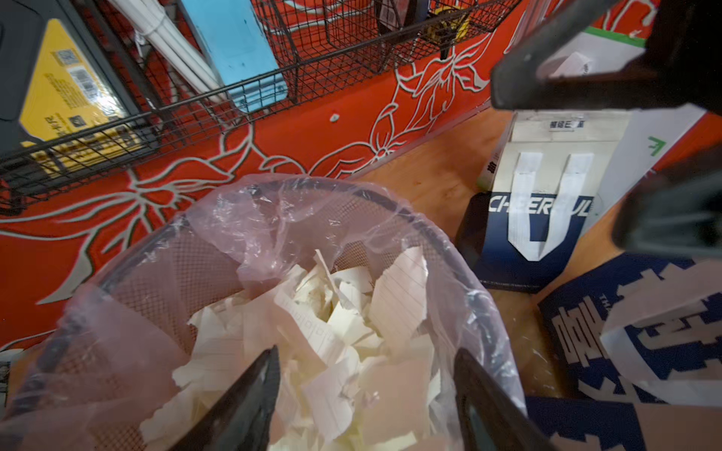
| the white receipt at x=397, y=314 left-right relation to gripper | Right. |
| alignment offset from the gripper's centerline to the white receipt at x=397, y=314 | 2.3 centimetres right, 5.3 centimetres down. |
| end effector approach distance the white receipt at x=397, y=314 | 7.2 centimetres. |
